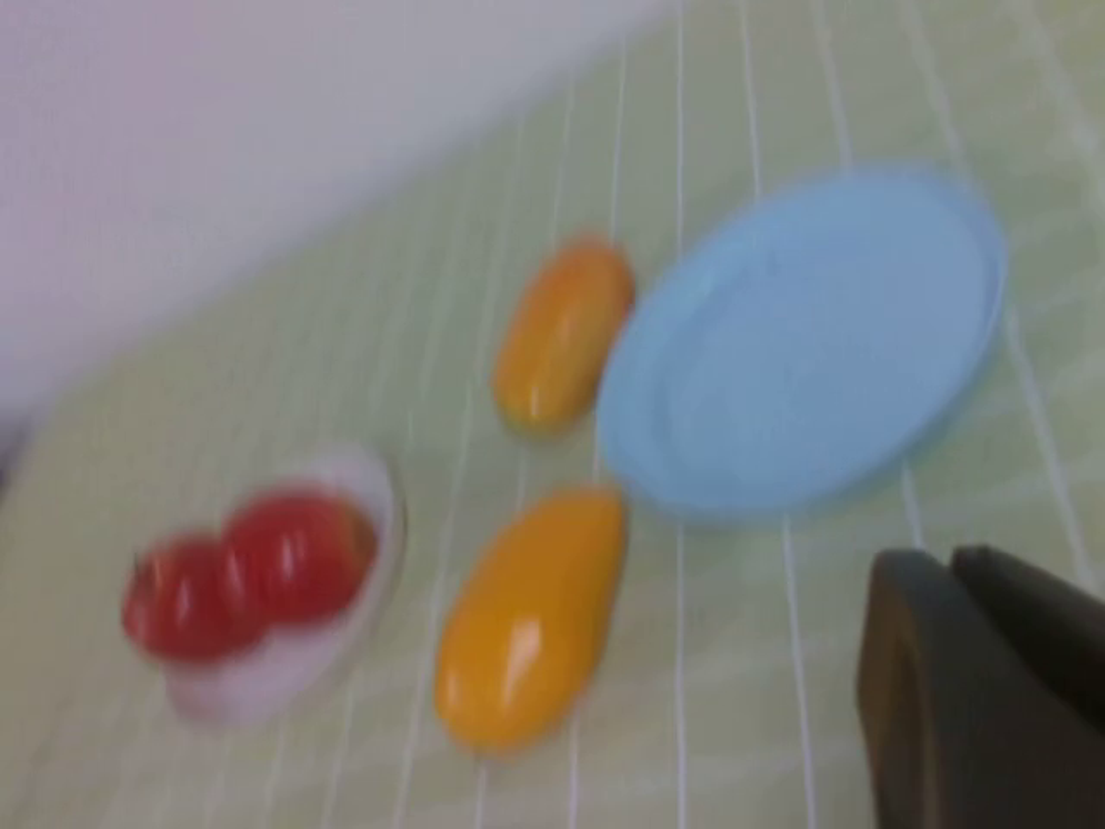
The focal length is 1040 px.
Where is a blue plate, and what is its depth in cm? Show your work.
Pixel: (803, 348)
Endpoints: (629, 486), (984, 202)
Size in pixels = sqrt((984 - 629)^2 + (486 - 202)^2) = 455 px
Real size ≈ 19.4 cm
Depth = focal length * real size / size in pixels = 1040 * 19.4 / 455 = 44.3 cm
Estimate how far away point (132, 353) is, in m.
1.12
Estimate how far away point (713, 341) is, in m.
0.51
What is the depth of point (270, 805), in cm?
54.3
